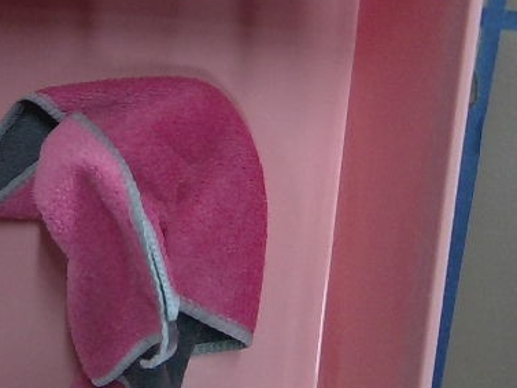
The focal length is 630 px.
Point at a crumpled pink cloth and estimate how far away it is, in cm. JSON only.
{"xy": [155, 231], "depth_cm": 25.9}
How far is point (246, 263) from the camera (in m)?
0.319
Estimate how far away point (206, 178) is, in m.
0.318
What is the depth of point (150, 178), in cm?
27.6
